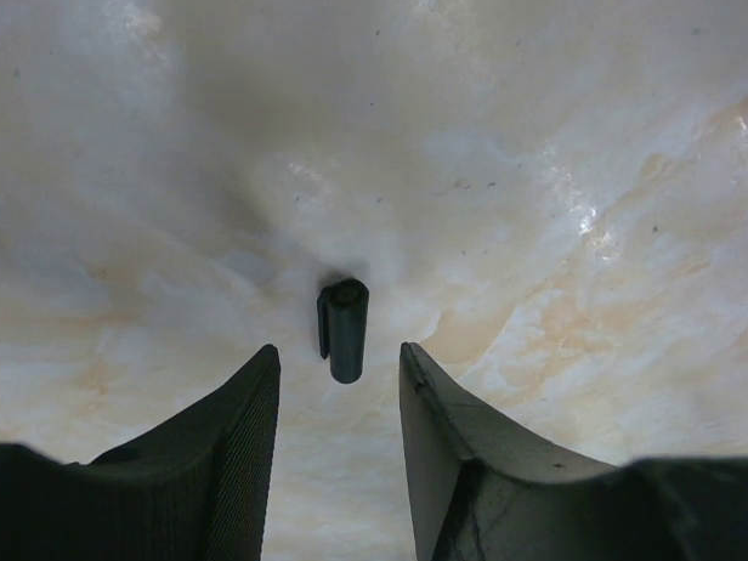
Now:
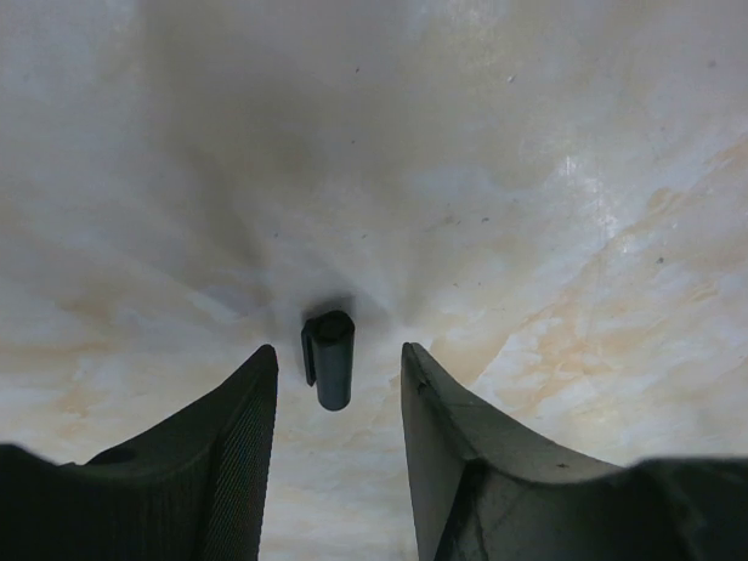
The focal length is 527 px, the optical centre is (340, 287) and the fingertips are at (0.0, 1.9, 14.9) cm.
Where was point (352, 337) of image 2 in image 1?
[365, 306]
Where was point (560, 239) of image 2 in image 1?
[561, 206]
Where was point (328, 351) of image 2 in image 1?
[344, 315]
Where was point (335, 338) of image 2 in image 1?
[351, 302]
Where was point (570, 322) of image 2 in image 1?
[571, 294]
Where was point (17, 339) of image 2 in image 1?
[46, 307]
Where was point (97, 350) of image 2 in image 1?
[120, 320]
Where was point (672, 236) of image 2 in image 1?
[665, 204]
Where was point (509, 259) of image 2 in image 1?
[513, 226]
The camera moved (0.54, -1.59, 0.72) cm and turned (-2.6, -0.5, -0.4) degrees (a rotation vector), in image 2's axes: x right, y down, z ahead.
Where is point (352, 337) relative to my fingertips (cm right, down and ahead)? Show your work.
Same point in image 1: (365, 306)
Lens distortion: small
Without the rotation = (365, 306) rotated by (2.6, 0.5, 0.4) degrees = (370, 282)
Disparity in y = 282 - 337 = -55 px
Pixels from centre = 282 - 287 = -5 px
Depth = (focal length × move down - pixels from centre × move ahead) / disparity = (527 × (-1.59) - (-5) × 0.72) / (-55) = (-837.93 - (-3.6)) / (-55) = -834.33 / (-55) = 15.2 cm
Right of the camera = (x - centre x) × depth / focal length = (352 - 340) × 15.2 / 527 = 0.3 cm
Down from the camera = (y - centre y) × depth / focal length = (337 - 287) × 15.2 / 527 = 1.4 cm
From the fingertips = (right, down, depth) - fingertips = (0.3, 1.4, 15.2) - (0.0, 1.9, 14.9) = (0.3, -0.5, 0.3) cm
Is that point where the fingertips would close? maybe
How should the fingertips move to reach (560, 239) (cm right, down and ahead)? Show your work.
Same point in image 1: (561, 206)
Lens distortion: small
Without the rotation = (561, 206) rotated by (2.6, 0.5, 0.4) degrees = (569, 183)
Disparity in y = 183 - 239 = -56 px
Pixels from centre = 183 - 287 = -104 px
Depth = (focal length × move down - pixels from centre × move ahead) / disparity = (527 × (-1.59) - (-104) × 0.72) / (-56) = (-837.93 - (-74.88)) / (-56) = -763.05 / (-56) = 13.6 cm
Right of the camera = (x - centre x) × depth / focal length = (560 - 340) × 13.6 / 527 = 5.7 cm
Down from the camera = (y - centre y) × depth / focal length = (239 - 287) × 13.6 / 527 = -1.2 cm
From the fingertips = (right, down, depth) - fingertips = (5.7, -1.2, 13.6) - (0.0, 1.9, 14.9) = (5.7, -3.1, -1.3) cm
Is that point where the fingertips would close? no
